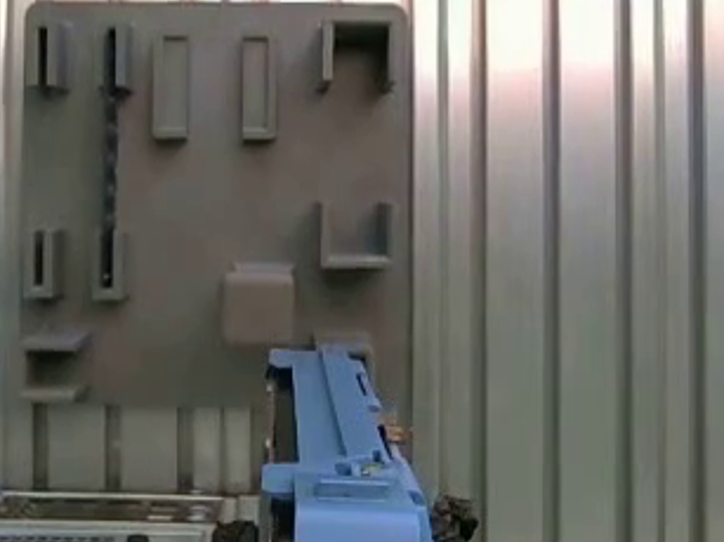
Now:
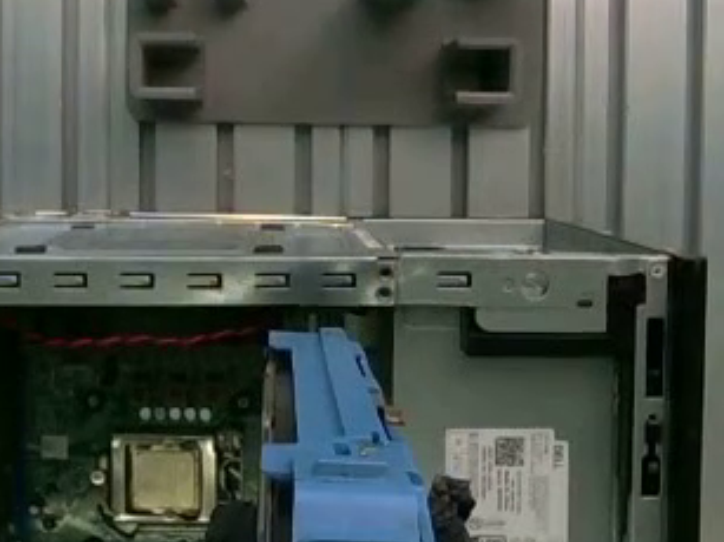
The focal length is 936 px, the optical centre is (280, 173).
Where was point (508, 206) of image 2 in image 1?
hidden
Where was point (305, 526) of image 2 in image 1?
moved
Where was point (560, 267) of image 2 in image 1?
out of view
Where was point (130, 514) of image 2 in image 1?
out of view
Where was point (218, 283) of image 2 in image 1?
out of view
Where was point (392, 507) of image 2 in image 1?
moved
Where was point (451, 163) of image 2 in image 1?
hidden
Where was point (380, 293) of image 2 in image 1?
out of view
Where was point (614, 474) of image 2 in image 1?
out of view
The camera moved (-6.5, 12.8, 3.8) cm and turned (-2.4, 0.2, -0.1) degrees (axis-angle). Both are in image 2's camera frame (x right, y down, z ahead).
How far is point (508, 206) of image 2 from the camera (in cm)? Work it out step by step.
In image 1: hidden, so can't triangulate
Estimated depth: about 47.4 cm
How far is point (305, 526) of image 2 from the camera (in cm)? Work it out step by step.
In image 1: it moved, so can't triangulate
Estimated depth: about 12.3 cm
